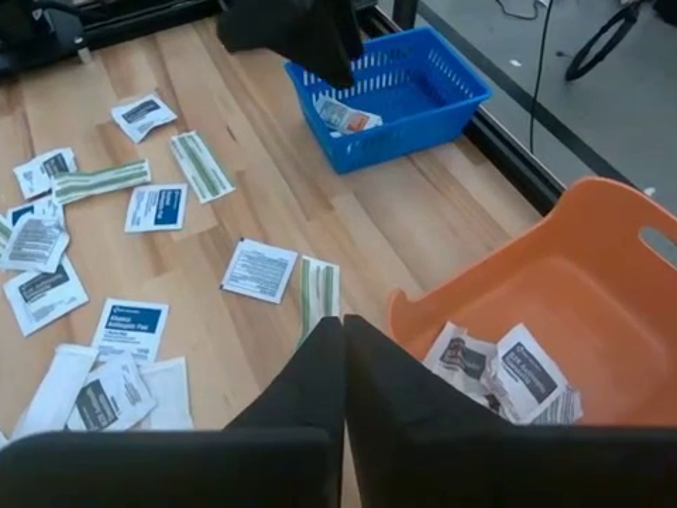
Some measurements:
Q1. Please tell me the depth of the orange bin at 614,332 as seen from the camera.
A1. About 13.5 in

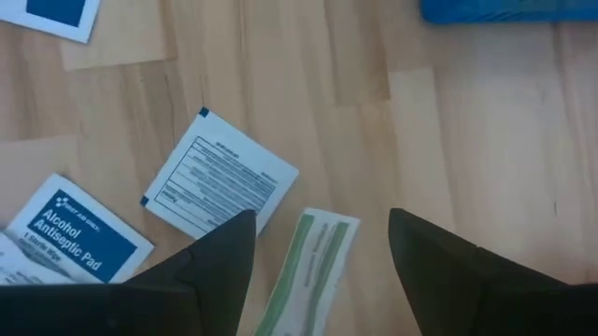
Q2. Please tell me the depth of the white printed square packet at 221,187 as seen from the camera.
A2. About 5.2 in

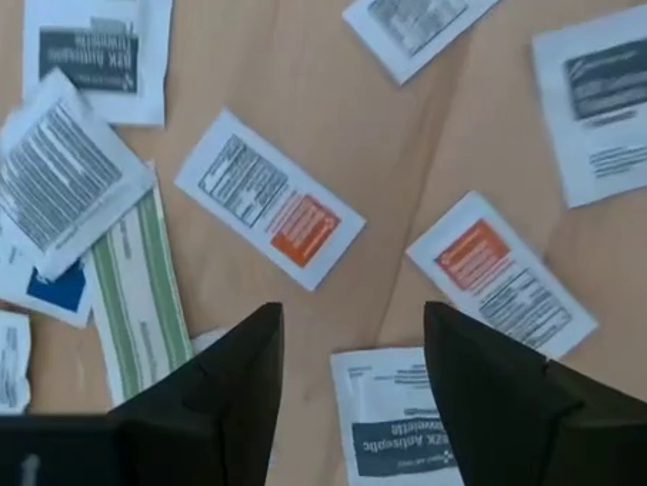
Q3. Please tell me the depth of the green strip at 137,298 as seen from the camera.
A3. About 6.5 in

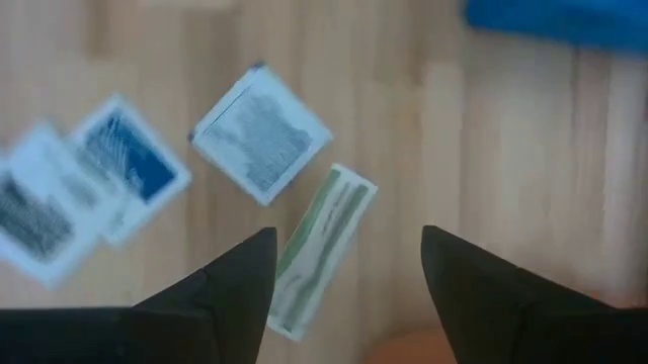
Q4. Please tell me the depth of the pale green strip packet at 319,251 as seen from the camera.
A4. About 6.6 in

